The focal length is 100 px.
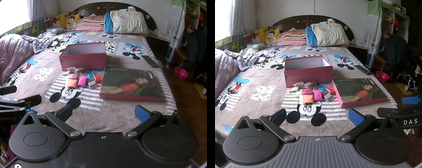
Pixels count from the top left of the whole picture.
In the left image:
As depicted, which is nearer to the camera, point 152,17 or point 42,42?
point 42,42

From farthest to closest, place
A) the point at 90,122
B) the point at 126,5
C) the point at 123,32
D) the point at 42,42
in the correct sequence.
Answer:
the point at 126,5 > the point at 123,32 > the point at 42,42 > the point at 90,122

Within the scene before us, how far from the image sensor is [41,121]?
71mm

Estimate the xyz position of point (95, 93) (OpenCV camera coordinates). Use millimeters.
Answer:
(-35, 44, 429)

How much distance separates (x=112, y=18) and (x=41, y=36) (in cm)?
117.9

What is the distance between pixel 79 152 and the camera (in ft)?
0.133

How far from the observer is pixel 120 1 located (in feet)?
4.472

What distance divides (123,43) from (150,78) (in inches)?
23.90

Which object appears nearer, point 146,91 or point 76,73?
point 146,91

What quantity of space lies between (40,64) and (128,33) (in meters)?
1.200

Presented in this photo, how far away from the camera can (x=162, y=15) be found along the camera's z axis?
4.275 feet

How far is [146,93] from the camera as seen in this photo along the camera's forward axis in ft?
1.260

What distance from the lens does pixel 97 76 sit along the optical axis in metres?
0.491

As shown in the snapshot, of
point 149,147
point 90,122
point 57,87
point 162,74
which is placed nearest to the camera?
point 149,147

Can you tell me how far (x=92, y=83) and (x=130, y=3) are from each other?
1.885 metres

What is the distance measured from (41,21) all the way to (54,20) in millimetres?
374

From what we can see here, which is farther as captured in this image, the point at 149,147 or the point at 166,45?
the point at 166,45

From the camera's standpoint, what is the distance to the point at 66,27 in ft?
5.457

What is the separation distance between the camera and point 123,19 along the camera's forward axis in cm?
121.5

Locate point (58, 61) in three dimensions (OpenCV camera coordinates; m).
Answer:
(-0.346, -0.167, 0.664)

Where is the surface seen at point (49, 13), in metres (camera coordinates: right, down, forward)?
(-1.149, -1.465, 1.370)

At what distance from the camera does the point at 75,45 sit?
649mm

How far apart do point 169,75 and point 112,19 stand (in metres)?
1.297
